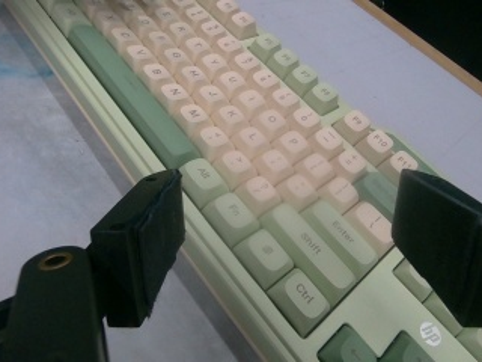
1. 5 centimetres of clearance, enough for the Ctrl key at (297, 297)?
Yes.
